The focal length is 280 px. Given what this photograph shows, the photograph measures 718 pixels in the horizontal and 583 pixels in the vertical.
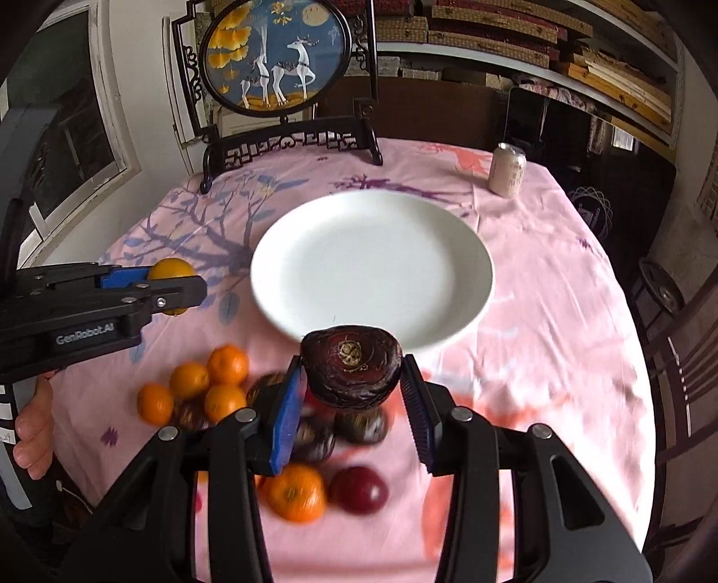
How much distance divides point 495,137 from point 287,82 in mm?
899

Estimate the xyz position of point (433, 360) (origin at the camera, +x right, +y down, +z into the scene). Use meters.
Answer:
(0.069, 0.059, 0.233)

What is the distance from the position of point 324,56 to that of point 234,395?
591mm

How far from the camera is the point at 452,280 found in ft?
0.941

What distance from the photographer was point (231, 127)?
3.959 ft

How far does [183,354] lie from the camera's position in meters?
0.242

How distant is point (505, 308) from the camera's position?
10.36 inches

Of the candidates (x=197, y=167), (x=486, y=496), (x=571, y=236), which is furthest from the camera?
(x=197, y=167)

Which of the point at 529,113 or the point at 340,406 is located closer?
the point at 340,406

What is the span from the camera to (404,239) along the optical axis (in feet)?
1.102

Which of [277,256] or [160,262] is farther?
[277,256]

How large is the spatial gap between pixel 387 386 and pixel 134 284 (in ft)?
0.406

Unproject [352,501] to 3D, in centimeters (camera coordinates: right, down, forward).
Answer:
(-0.2, 12.9, 13.6)

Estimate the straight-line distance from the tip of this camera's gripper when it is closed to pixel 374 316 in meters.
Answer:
0.135

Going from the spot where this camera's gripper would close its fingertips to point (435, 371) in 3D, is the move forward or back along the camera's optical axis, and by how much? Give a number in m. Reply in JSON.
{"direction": "forward", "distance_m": 0.096}

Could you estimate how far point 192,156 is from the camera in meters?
1.235

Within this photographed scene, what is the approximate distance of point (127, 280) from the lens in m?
0.133

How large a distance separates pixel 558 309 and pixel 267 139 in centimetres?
60.7

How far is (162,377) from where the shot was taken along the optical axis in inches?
8.79

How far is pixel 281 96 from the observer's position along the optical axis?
446 millimetres

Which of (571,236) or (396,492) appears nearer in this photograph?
(396,492)

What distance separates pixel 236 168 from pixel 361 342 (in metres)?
0.598

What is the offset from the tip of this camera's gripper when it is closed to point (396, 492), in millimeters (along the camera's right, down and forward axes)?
(29, 107, 31)

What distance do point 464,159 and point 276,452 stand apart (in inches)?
25.80

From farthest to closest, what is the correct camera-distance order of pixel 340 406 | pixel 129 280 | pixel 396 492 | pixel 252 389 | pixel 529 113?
1. pixel 529 113
2. pixel 252 389
3. pixel 396 492
4. pixel 129 280
5. pixel 340 406

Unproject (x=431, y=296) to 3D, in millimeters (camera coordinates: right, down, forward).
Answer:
(78, 3, 275)

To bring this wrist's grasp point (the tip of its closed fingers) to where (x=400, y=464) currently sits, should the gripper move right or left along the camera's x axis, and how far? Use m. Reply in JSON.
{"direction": "right", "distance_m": 0.032}
